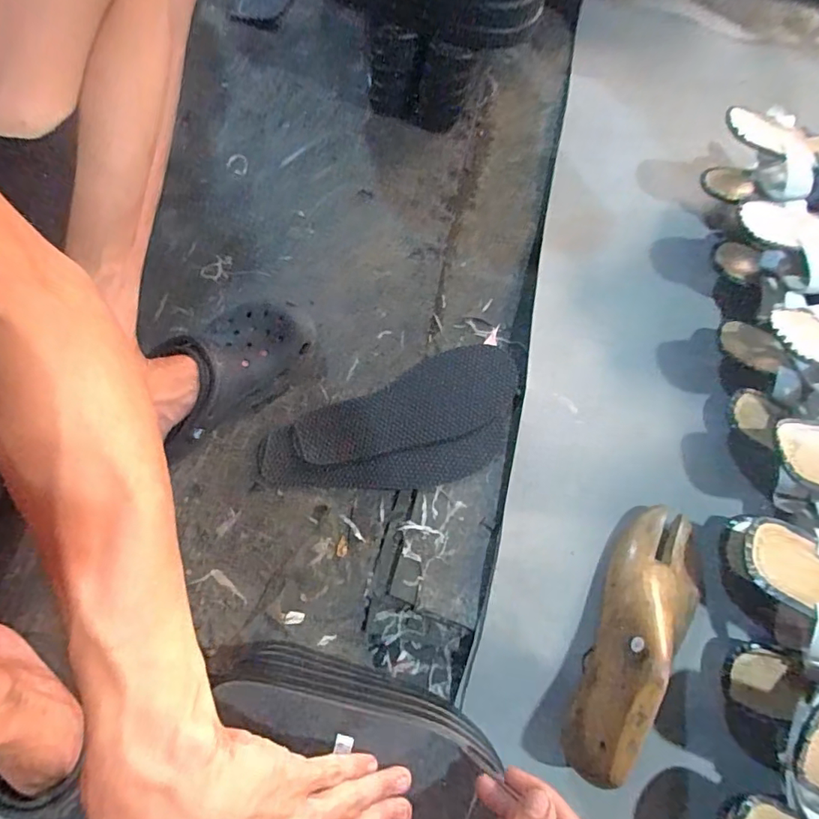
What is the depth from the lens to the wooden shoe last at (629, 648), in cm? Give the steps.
Opposite edges: (665, 507), (597, 787)
Physical size across the line of sight ≈ 24.7 cm
Size in the image = √((665 - 597)² + (787 - 507)²) = 288 px
Focal length ≈ 490 px
Depth = focal length × physical size / size in the image = 490 × 24.7 / 288 = 42.0 cm
